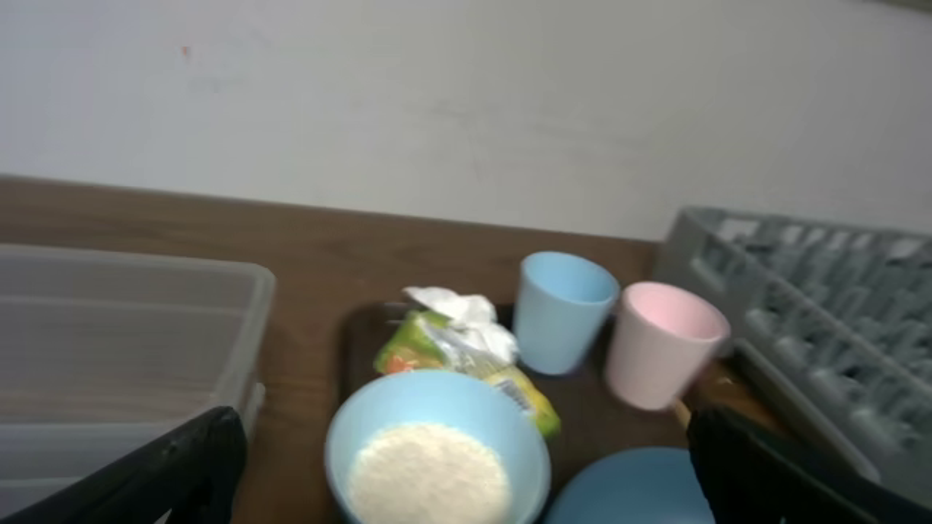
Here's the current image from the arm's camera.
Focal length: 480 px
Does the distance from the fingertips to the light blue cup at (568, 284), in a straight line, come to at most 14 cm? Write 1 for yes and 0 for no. 0
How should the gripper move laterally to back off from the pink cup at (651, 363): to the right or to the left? left
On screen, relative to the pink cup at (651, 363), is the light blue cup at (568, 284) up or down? up
